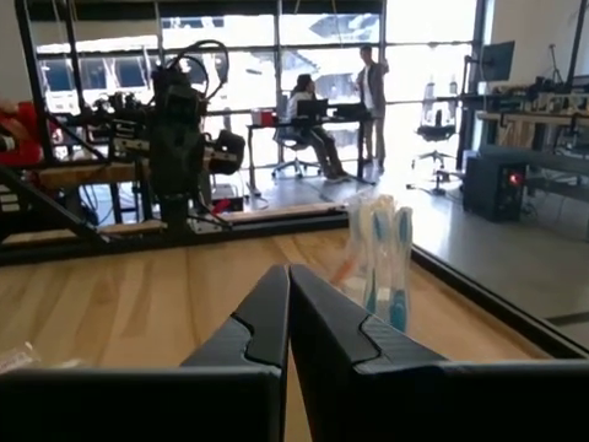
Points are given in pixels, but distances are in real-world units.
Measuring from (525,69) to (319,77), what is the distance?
1.973 m

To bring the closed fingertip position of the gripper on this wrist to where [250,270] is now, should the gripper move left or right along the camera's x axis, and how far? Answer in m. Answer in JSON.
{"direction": "left", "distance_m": 0.069}

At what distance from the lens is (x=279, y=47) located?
4.320 metres

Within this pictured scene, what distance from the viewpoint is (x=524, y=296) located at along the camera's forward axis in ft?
7.049

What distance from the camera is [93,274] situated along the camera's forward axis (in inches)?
24.08

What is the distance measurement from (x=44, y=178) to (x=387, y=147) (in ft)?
12.734

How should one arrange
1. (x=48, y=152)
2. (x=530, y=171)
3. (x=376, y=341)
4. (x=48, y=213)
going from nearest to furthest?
(x=376, y=341) → (x=48, y=213) → (x=48, y=152) → (x=530, y=171)

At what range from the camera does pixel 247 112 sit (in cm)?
445.8

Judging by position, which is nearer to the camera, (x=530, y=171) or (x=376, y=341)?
(x=376, y=341)

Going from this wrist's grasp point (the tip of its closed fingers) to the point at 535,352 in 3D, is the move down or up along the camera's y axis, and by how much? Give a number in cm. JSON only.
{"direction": "down", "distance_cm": 11.6}

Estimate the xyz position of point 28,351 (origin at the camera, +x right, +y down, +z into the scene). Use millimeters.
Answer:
(-298, 147, 419)

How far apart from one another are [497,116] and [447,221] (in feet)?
3.691

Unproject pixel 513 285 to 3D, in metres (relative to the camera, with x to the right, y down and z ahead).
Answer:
(1.177, 0.347, 2.265)

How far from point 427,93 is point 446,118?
0.413 metres

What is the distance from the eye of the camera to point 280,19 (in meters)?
4.239

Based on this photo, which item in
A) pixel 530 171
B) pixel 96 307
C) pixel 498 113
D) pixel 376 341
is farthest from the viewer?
pixel 498 113

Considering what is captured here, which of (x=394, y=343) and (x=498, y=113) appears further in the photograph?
(x=498, y=113)

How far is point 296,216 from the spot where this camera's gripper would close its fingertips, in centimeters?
72.1

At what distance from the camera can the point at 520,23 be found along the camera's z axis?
3.856 m

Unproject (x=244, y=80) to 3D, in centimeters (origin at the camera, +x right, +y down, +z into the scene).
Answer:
(-55.6, -156.3, 437.8)

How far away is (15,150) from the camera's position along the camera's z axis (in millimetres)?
1517

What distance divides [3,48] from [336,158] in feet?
10.635

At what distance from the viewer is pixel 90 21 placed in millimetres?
3732

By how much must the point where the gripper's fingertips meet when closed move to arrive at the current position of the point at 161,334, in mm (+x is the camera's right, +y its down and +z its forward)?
(-157, 116, 347)

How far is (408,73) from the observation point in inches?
178.03

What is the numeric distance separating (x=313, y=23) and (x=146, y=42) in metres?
1.785

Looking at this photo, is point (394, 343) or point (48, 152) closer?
point (394, 343)
